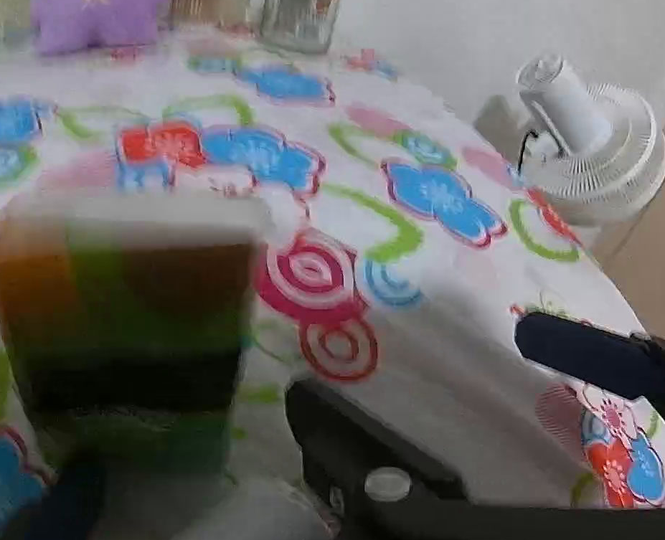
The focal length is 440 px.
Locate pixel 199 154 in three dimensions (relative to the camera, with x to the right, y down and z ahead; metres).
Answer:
(-0.070, -0.065, 0.231)

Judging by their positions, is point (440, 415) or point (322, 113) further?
point (322, 113)

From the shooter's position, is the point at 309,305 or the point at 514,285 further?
the point at 514,285

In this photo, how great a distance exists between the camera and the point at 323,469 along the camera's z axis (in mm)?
74

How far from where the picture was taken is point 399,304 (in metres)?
0.183

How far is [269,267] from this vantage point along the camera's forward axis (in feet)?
0.585

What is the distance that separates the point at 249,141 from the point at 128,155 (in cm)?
7.2

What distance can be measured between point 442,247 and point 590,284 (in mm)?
119

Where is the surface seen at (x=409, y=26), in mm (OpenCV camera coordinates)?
(129, -369, 592)

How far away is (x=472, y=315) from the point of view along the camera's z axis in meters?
0.192

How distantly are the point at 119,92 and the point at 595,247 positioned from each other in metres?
1.261

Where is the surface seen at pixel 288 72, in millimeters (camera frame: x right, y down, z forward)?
(-33, -182, 376)

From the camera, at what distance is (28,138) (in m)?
0.215

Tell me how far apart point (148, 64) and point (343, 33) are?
0.333 meters

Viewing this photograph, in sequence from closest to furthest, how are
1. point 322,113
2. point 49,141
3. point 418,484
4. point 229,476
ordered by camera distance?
point 418,484 < point 229,476 < point 49,141 < point 322,113

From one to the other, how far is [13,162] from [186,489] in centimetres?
20.4

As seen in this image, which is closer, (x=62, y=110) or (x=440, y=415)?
(x=440, y=415)

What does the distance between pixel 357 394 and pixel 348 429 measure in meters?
0.065

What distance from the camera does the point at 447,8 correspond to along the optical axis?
58.6 centimetres

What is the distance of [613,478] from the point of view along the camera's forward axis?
0.149 metres

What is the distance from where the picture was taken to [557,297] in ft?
0.749

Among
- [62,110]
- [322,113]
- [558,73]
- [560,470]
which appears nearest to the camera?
[560,470]

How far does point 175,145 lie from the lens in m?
0.234
